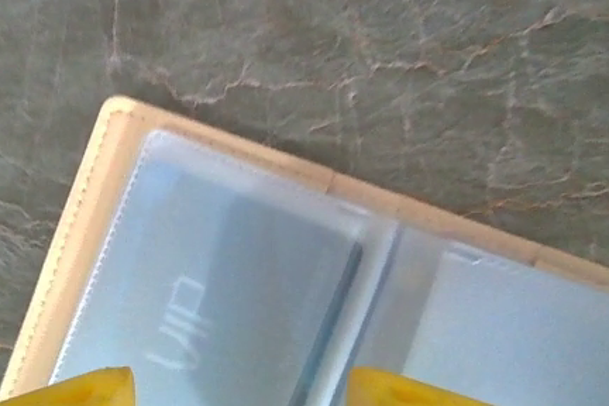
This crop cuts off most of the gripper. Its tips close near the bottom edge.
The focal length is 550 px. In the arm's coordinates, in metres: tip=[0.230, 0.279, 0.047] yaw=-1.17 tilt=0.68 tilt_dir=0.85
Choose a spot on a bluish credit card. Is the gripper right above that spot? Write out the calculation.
Bluish credit card: pixel (262, 305)
Going straight down, the gripper lands at: (281, 369)
Offset right in the image: about -0.004 m
Offset up in the image: about 0.013 m
Image right, in the arm's axes = (cos(yaw), sin(yaw)) = (cos(-1.17), sin(-1.17)) = (0.390, -0.921)
Image up, in the arm's axes = (-sin(yaw), cos(yaw)) = (0.921, 0.390)
Move = offset right * image right + offset up * image up = -0.004 * (0.390, -0.921) + 0.013 * (0.921, 0.390) = (0.010, 0.009) m
Goal = tip + move = (0.230, 0.279) + (0.010, 0.009) = (0.240, 0.288) m
Length of the move = sqrt(0.010^2 + 0.009^2) = 0.013 m
Lined up (within 0.02 m)? 0.013 < 0.02, so yes
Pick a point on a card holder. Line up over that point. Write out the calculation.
Card holder: pixel (100, 192)
Going straight down, the gripper lands at: (281, 369)
Offset right in the image: about -0.044 m
Offset up in the image: about 0.039 m
Image right, in the arm's axes = (cos(yaw), sin(yaw)) = (cos(-1.17), sin(-1.17)) = (0.390, -0.921)
Image up, in the arm's axes = (-sin(yaw), cos(yaw)) = (0.921, 0.390)
Move = offset right * image right + offset up * image up = -0.044 * (0.390, -0.921) + 0.039 * (0.921, 0.390) = (0.019, 0.056) m
Goal = tip + move = (0.230, 0.279) + (0.019, 0.056) = (0.249, 0.335) m
Length of the move = sqrt(0.019^2 + 0.056^2) = 0.059 m
Already lined up (within 0.02 m)? 0.059 >= 0.02, so no
